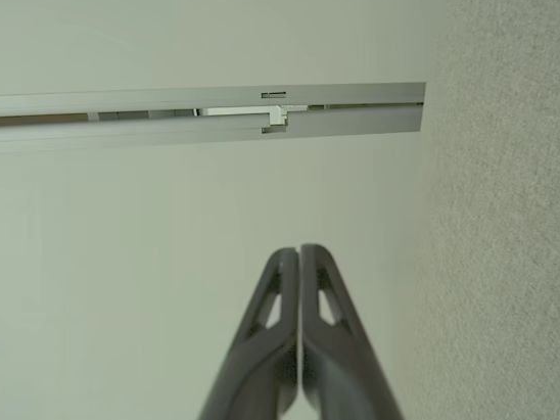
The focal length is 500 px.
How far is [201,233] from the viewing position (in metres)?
0.84

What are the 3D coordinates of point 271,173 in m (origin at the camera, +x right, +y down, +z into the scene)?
(-0.013, -0.057, 0.788)

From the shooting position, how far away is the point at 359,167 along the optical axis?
0.79 m

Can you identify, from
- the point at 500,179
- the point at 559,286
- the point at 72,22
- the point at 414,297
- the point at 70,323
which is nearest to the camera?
the point at 559,286

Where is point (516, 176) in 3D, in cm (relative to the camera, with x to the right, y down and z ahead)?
(11.7, -1.7, 24.8)

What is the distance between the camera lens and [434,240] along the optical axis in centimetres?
37.2

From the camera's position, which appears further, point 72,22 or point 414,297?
point 72,22

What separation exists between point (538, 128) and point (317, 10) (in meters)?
0.50

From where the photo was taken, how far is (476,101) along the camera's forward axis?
29.5 centimetres

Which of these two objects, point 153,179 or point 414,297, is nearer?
point 414,297

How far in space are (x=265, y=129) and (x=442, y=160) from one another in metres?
0.43

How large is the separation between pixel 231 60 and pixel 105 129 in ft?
0.68

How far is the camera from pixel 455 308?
0.33 metres

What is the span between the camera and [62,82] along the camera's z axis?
0.71 m

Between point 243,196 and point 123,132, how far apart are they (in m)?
0.21

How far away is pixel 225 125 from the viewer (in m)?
0.74

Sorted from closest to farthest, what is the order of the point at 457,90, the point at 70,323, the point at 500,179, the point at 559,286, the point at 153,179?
the point at 559,286 → the point at 500,179 → the point at 457,90 → the point at 153,179 → the point at 70,323

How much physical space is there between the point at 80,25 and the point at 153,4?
10.3 centimetres

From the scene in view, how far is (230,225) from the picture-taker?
2.735ft

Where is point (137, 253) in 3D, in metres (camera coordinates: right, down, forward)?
(-0.239, 0.074, 0.849)

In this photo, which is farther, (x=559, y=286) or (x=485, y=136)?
(x=485, y=136)

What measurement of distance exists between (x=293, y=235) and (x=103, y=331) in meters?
0.40

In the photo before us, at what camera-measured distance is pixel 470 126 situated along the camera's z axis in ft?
1.00
